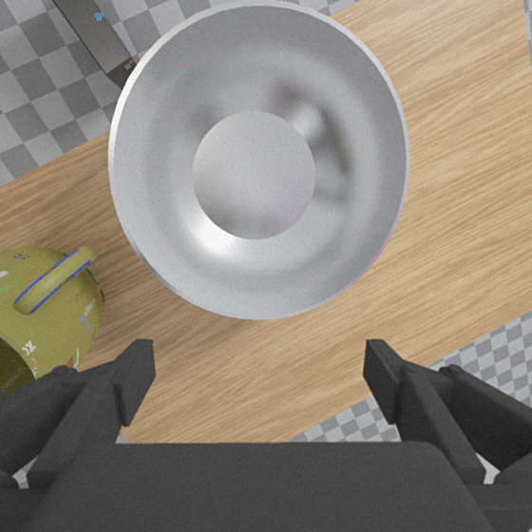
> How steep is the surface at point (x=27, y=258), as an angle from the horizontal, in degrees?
86
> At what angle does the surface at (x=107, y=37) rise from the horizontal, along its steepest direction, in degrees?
0
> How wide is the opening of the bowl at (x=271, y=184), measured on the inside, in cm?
16.2
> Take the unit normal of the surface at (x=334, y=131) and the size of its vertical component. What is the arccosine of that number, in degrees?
43
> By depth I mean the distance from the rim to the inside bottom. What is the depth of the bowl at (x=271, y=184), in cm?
6.1
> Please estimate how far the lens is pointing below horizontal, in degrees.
69
